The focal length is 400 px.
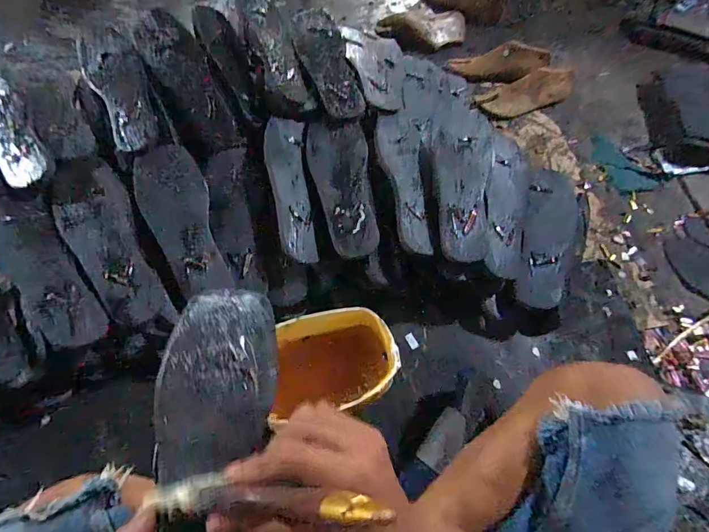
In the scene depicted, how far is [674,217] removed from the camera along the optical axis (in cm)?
75.6

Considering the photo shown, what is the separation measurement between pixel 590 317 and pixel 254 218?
21.70 inches

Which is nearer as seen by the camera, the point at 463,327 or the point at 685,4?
the point at 463,327

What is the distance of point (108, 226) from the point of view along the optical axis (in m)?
0.567

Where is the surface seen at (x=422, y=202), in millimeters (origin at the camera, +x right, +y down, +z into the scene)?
(104, -97, 623)

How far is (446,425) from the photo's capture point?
0.522 m

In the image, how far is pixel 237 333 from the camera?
324mm

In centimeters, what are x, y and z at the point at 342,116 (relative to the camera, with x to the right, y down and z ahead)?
(-2.0, -24.5, 66.3)

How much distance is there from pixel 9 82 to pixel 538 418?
849mm

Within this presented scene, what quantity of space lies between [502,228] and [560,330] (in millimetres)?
183

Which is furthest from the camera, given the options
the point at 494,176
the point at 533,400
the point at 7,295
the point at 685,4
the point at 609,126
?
the point at 685,4

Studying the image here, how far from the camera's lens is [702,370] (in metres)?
0.637

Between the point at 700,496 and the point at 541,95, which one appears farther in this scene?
the point at 541,95

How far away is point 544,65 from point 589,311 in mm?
569

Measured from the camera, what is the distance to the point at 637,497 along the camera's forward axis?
383 mm

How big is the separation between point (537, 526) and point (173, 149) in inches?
26.30

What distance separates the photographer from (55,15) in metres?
0.637

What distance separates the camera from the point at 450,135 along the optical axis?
2.168ft

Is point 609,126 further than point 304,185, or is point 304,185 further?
point 609,126

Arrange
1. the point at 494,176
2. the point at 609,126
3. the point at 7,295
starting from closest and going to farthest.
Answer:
the point at 7,295 → the point at 494,176 → the point at 609,126

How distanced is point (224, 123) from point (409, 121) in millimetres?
307

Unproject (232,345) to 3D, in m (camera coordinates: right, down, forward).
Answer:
(-0.096, 0.063, 0.318)

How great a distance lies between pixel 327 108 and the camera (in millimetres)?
663
